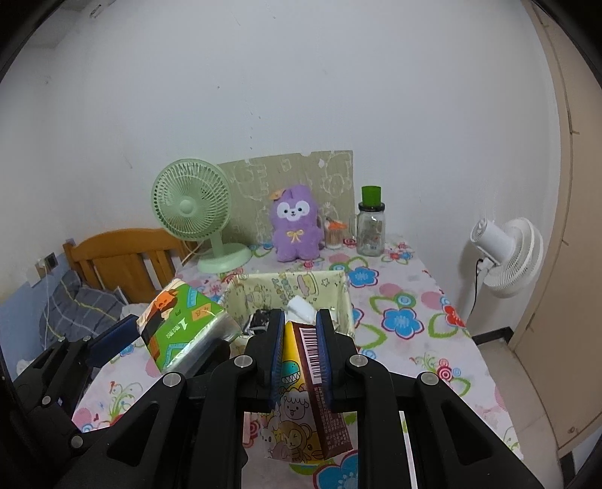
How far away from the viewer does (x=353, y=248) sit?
669 millimetres

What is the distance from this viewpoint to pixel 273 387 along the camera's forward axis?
7.2 centimetres

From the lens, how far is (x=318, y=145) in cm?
62.2

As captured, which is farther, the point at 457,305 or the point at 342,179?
the point at 457,305

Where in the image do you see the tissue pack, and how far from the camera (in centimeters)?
[181, 323], 11.8 centimeters

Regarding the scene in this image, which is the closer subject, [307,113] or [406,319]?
[406,319]

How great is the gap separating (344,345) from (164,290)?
13.2 cm

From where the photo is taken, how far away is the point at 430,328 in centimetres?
35.6

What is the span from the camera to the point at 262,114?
58.4 centimetres

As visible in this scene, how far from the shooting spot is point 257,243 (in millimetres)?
776

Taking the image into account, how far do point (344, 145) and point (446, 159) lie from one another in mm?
347

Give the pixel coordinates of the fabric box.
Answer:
[290,280]

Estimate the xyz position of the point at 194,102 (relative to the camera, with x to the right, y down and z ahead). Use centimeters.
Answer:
(-33.1, -49.3, 55.9)

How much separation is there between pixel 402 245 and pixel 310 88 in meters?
0.543

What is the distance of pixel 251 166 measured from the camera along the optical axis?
0.661m

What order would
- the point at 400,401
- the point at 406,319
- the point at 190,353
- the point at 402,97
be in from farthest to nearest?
the point at 402,97, the point at 406,319, the point at 190,353, the point at 400,401

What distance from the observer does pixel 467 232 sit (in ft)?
2.293

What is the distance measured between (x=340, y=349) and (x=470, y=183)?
2.762 feet

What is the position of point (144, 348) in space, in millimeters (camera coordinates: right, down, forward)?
(-314, 184, 369)
